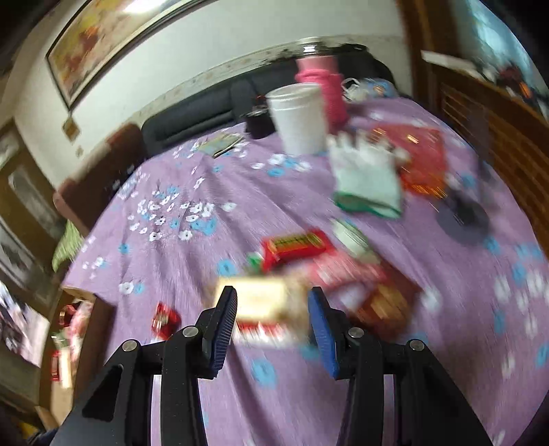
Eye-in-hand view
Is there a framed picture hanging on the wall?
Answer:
Yes, there is.
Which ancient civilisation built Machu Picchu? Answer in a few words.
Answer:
The Inca
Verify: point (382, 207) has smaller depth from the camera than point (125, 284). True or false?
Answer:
true
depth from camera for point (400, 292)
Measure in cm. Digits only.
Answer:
12.5
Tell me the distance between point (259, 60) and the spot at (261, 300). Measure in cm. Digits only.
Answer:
158.2
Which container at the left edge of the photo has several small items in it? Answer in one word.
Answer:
Box
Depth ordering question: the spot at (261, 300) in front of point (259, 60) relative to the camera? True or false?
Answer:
true
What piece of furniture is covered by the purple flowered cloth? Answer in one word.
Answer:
Bed
